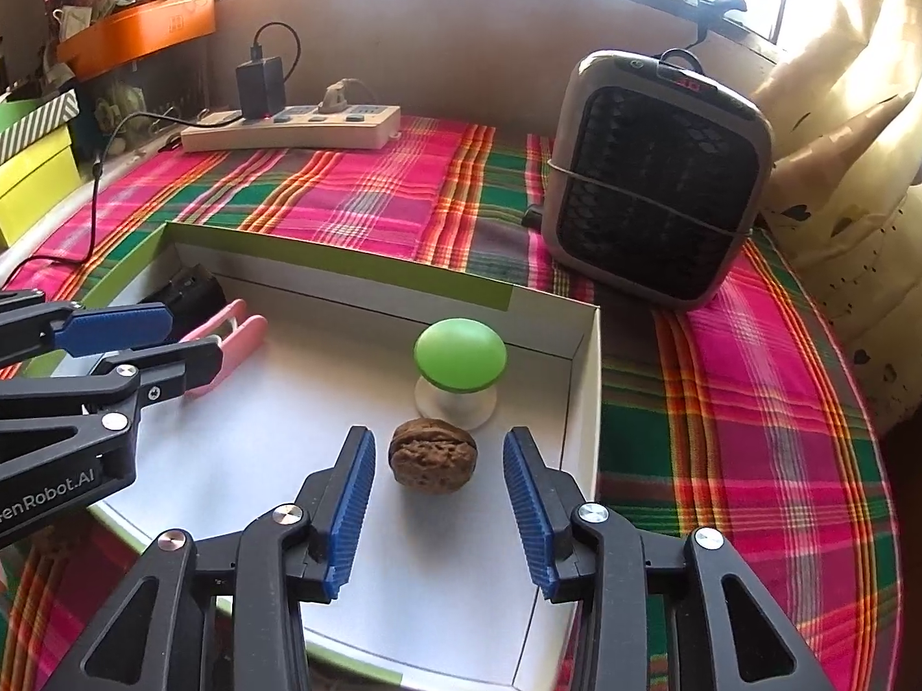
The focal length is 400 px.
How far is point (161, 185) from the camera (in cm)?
30.7
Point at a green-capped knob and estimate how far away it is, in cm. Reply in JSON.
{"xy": [461, 354], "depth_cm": 14.0}
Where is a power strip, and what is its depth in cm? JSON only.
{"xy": [360, 126], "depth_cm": 32.8}
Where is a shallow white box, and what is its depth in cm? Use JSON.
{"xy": [439, 609], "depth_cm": 10.8}
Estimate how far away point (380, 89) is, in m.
0.46
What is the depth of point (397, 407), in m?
0.16
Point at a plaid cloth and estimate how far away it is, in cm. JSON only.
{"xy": [735, 419], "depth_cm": 16.1}
